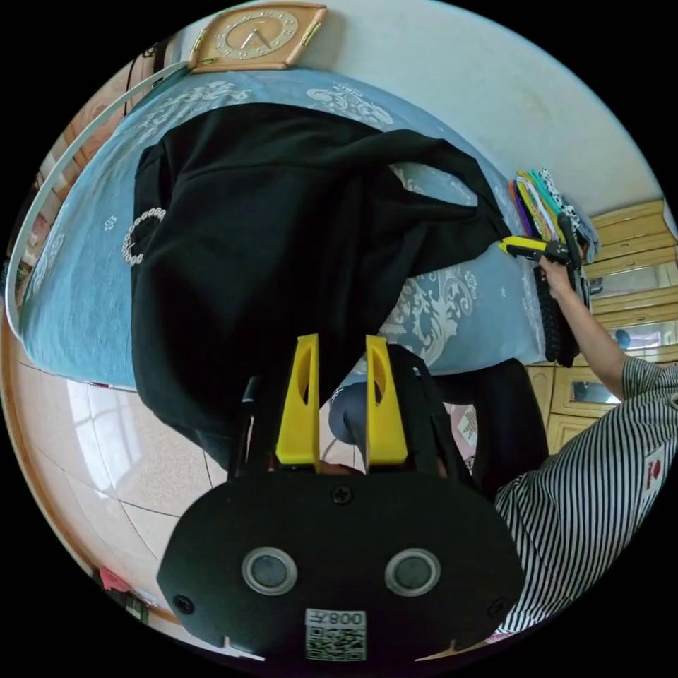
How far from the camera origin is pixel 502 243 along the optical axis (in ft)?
1.829

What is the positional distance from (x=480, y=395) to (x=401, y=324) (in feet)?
1.494

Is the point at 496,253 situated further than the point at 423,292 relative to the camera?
Yes

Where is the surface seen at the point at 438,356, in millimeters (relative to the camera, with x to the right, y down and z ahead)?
(191, 23, 368)

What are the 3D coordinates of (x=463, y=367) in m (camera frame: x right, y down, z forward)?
(0.302, 0.056, 0.439)

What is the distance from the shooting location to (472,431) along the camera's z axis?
1.411 m

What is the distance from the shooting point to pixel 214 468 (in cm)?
83.9

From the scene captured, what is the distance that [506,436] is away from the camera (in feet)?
1.386

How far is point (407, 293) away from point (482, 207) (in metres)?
0.638

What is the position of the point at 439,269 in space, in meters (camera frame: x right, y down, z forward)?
(0.217, -0.167, 0.393)

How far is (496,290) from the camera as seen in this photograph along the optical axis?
0.501 metres

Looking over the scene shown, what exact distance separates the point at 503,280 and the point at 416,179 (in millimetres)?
439

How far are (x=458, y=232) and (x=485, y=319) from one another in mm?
246

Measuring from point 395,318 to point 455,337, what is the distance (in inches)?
6.76

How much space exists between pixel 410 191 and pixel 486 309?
376 mm

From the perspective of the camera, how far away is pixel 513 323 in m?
0.534

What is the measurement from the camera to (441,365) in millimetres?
384

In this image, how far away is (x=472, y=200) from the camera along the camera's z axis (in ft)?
1.707

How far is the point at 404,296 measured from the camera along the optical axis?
34.2 cm

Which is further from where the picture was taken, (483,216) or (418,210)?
(483,216)

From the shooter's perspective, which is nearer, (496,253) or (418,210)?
(418,210)
